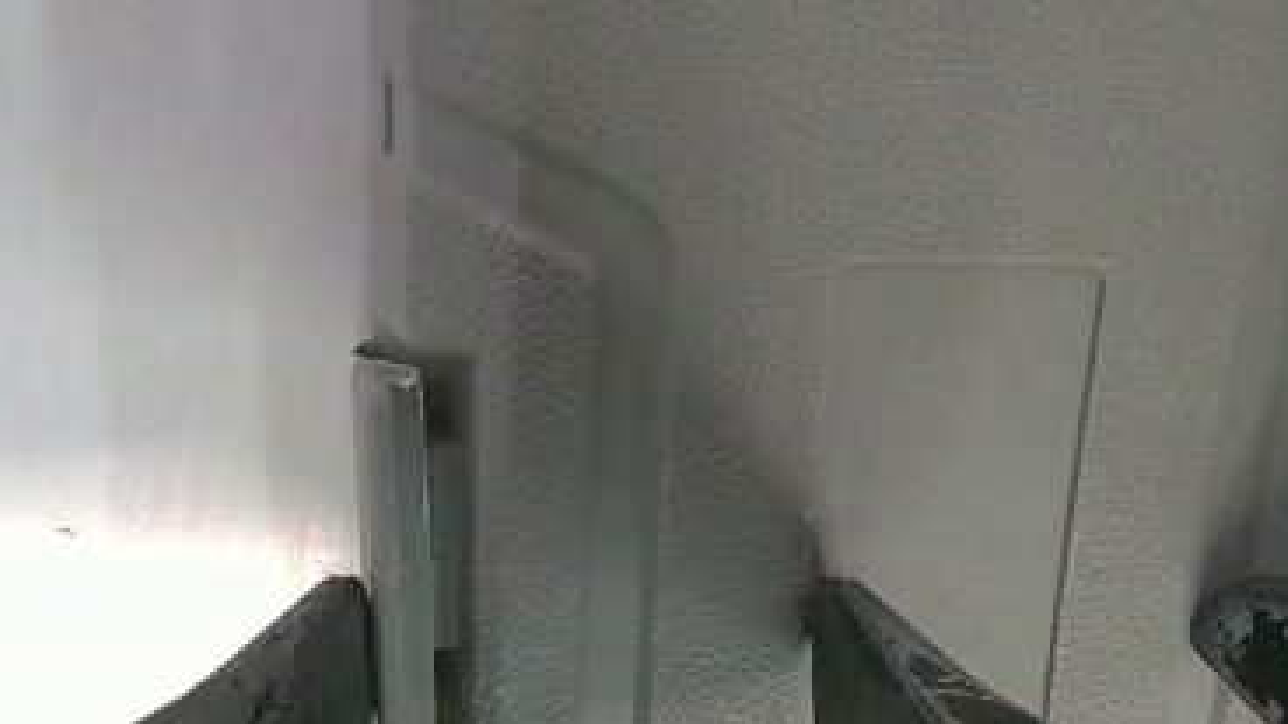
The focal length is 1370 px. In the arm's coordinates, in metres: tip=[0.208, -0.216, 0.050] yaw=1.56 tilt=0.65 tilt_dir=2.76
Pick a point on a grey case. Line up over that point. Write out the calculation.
Grey case: pixel (908, 8)
Going straight down, the gripper lands at: (592, 620)
Gap right in the image ~ 0.030 m
Gap up in the image ~ 0.064 m
Image right, in the arm's axes = (cos(yaw), sin(yaw)) = (cos(1.56), sin(1.56)) = (0.011, 1.000)
Image up, in the arm's axes = (-sin(yaw), cos(yaw)) = (-1.000, 0.011)
Move = gap right * image right + gap up * image up = 0.030 * (0.011, 1.000) + 0.064 * (-1.000, 0.011) = (-0.064, 0.031) m
Goal = tip + move = (0.208, -0.216) + (-0.064, 0.031) = (0.144, -0.185) m
Distance to move = sqrt((-0.064)**2 + 0.031**2) = 0.071 m
Lined up before moving (within 0.02 m)? 0.071 >= 0.02, so no
